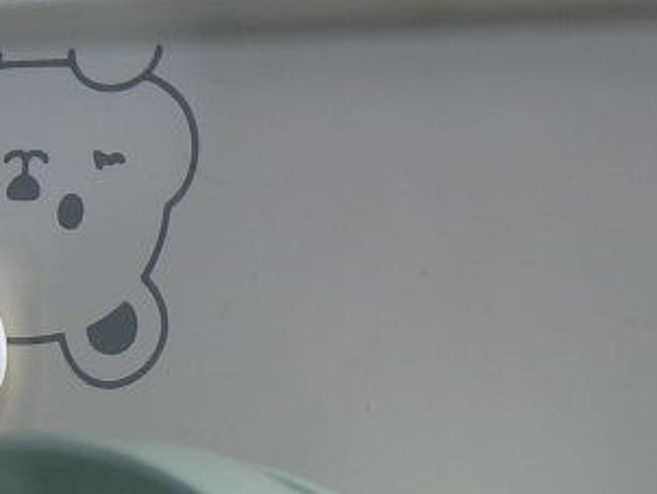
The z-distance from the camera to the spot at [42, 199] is 30.0 centimeters.
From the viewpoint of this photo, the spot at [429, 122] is 26.5 centimeters away.
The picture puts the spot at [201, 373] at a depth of 27.4 centimeters.
